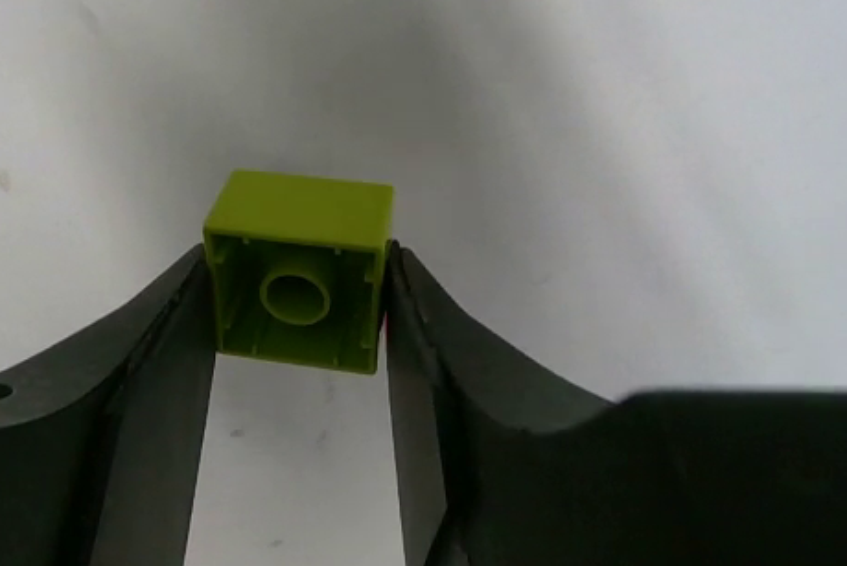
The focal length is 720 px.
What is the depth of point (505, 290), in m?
0.18
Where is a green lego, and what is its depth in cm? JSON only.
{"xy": [293, 244], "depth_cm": 13.4}
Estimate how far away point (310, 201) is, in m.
0.13
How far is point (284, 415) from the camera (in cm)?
20.8
